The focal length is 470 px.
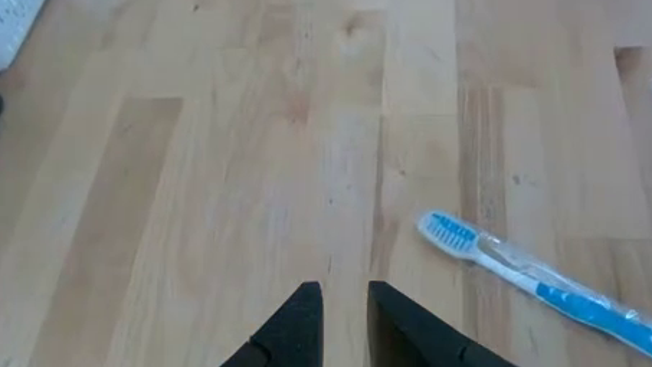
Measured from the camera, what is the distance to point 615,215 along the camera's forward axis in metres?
0.252

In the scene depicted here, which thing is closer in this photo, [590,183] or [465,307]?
[465,307]

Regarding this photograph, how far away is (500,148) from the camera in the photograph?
0.281 meters

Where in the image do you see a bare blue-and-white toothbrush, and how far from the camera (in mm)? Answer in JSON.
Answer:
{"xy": [567, 298], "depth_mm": 229}

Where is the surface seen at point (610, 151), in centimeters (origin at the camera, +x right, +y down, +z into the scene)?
(16.0, -1.7, 27.2)

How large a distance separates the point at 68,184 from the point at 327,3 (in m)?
0.231

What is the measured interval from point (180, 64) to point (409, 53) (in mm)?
168

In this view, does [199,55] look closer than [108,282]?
No

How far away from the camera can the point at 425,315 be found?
86 mm

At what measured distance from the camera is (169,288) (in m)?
0.260

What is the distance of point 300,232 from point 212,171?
74 millimetres

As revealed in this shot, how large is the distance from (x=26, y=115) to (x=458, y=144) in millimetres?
315

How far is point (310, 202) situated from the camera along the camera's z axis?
278mm

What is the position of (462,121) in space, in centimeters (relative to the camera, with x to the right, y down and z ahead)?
(8.3, -3.7, 29.4)

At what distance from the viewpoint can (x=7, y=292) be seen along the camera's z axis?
270mm

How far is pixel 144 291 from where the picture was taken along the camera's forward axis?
0.856ft

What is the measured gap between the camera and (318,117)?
310 millimetres
